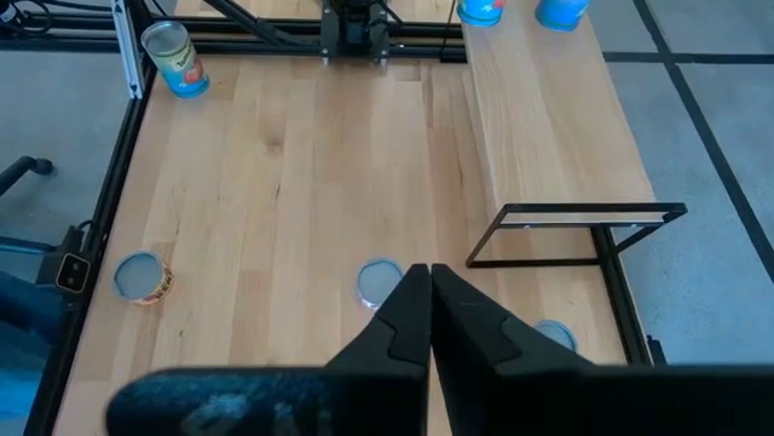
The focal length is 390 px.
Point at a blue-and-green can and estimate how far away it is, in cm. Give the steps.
Location: (165, 38)
Endpoints: (158, 70), (194, 48)
Apparent span = √((194 − 158)² + (70 − 48)²) = 42 px
Actual span ≈ 6.6 cm
Depth = focal length × actual span ÷ apparent span = 390 × 6.6 ÷ 42 = 61.3 cm
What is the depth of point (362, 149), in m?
0.645
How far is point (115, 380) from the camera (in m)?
0.476
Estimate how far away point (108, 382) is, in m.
0.475
